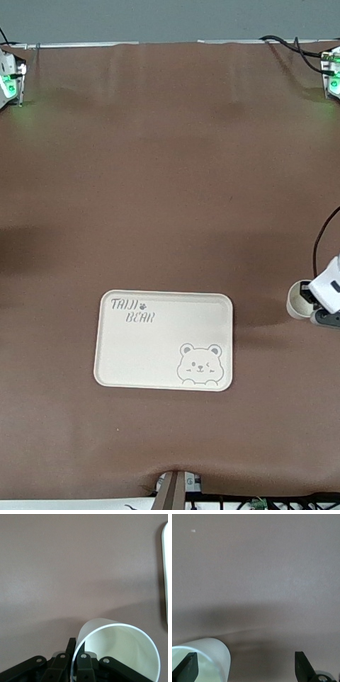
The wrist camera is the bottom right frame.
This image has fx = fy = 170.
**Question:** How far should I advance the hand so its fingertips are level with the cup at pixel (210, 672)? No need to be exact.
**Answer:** 5 centimeters

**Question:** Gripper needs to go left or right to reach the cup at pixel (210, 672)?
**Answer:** Left

